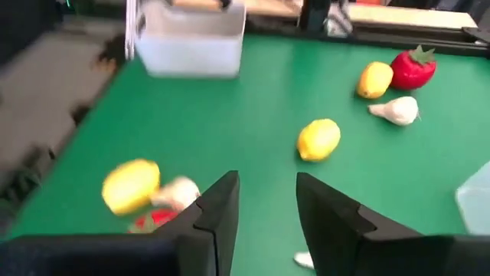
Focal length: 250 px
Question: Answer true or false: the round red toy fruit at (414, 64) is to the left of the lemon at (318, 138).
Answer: False.

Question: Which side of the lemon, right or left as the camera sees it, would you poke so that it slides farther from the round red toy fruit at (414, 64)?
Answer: Right.

